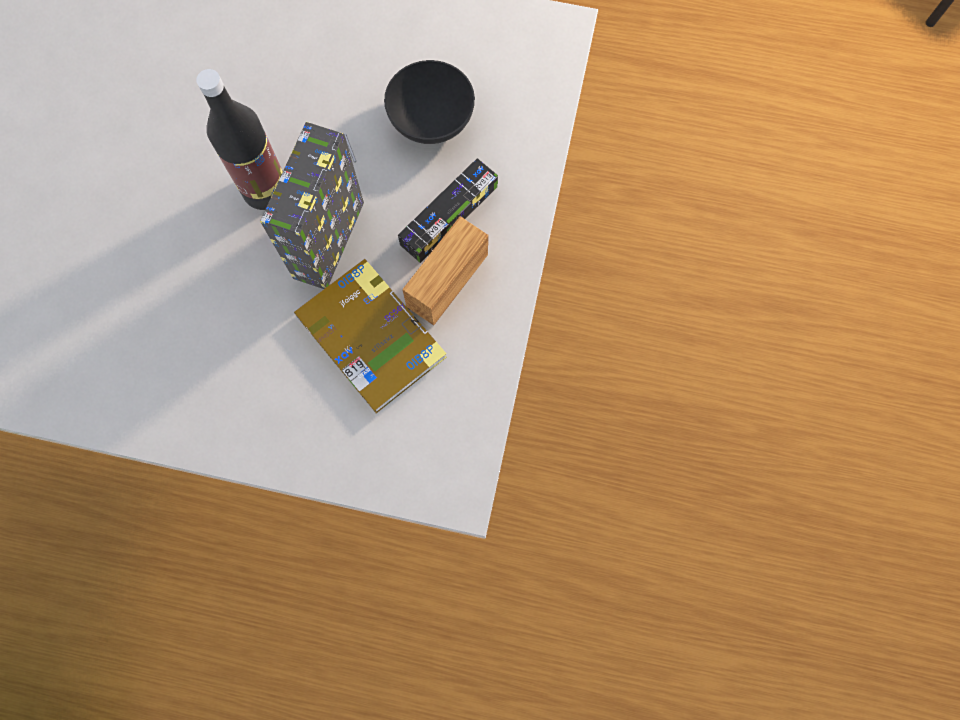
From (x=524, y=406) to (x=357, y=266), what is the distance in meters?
0.927

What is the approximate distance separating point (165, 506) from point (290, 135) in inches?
43.34

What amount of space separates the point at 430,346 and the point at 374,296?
0.119 metres

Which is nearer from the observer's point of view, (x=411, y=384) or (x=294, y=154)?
(x=294, y=154)

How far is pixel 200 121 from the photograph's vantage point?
1.407 meters

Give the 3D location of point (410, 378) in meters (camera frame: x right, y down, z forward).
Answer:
(-0.104, 0.028, 1.265)

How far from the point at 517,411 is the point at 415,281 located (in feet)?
3.125

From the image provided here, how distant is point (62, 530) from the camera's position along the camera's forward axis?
81.21 inches

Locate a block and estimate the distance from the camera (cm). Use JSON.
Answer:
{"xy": [446, 270], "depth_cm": 125.1}

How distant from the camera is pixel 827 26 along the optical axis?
2.461 metres

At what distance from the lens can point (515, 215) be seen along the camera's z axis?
1361mm

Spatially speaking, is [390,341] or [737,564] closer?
[390,341]

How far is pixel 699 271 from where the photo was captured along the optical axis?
7.386 ft

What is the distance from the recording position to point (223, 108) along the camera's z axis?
1.125 metres

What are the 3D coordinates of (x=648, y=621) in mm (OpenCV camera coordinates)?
(401, 623, 2007)

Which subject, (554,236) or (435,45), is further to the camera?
(554,236)

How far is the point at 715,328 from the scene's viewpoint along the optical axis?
2.207 meters

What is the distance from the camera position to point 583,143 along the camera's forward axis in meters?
2.355
